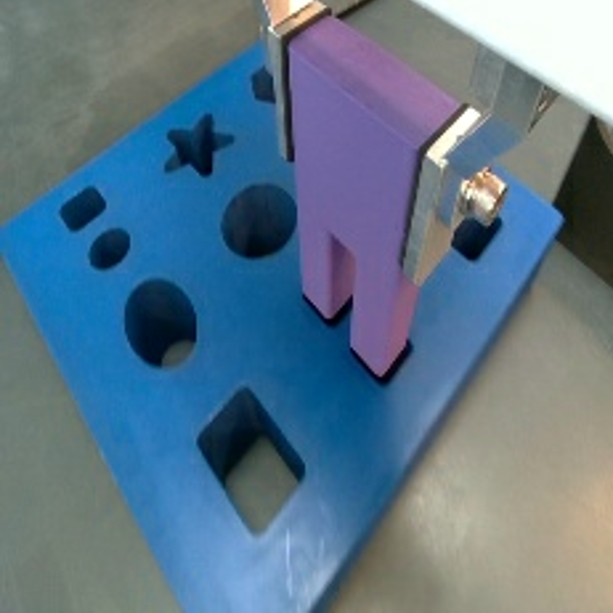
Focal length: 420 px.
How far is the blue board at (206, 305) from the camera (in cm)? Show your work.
Physical size ≈ 23.7 cm
Endpoints: (40, 201), (425, 442)
Size in the image = √((425 - 40)² + (442 - 201)²) = 454 px
Distance from the camera = focal length × physical size / size in the image = 420 × 23.7 / 454 = 21.9 cm
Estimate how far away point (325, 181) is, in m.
0.153
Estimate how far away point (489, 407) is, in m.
0.232
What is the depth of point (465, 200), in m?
0.117
